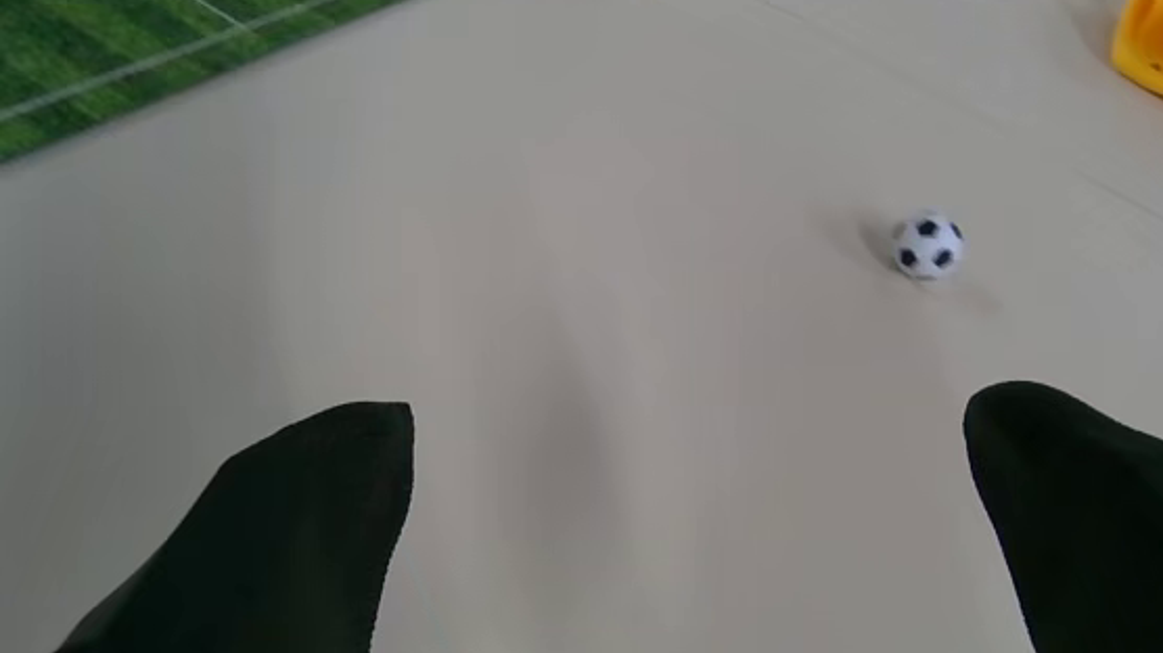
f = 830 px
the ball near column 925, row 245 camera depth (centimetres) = 27
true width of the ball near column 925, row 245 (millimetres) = 24
